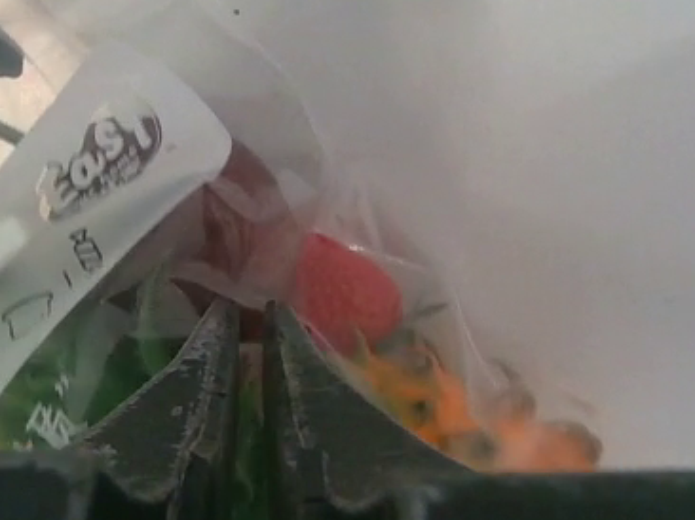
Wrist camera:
Compute the depth of the spot at x=223, y=234 in camera coordinates. (Unit: millimetres)
approx. 169 mm
How much more distant than the spot at x=156, y=399 is the spot at x=635, y=143, in millimetres?
approx. 94 mm
Tell me: the spot at x=139, y=88 or the spot at x=502, y=289, which is nearer the camera?
the spot at x=139, y=88
How much distance separates the camera from the spot at x=475, y=112, in millimetres?
approx. 189 mm
